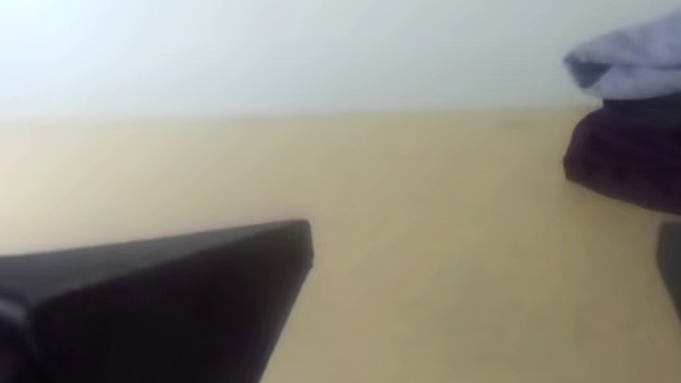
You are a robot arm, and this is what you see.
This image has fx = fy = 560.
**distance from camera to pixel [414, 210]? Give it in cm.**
It's about 41.3 centimetres away.

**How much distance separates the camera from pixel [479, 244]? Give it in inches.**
I'd say 14.1 inches.

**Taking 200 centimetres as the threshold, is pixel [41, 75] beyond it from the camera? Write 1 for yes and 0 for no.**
0

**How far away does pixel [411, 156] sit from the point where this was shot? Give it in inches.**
19.4 inches from the camera.

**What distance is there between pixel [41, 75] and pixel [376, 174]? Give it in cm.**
Close to 82.1 centimetres.

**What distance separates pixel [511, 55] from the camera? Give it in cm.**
Looks like 62.2 centimetres.

